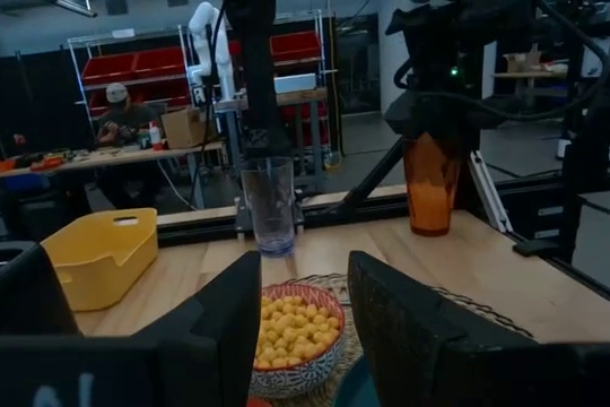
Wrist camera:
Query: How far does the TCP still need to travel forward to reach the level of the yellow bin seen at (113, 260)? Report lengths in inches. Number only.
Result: 13.2
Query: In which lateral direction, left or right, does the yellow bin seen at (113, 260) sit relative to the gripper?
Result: left
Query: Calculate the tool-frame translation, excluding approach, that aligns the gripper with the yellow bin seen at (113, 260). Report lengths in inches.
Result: left 9.1, then down 7.0
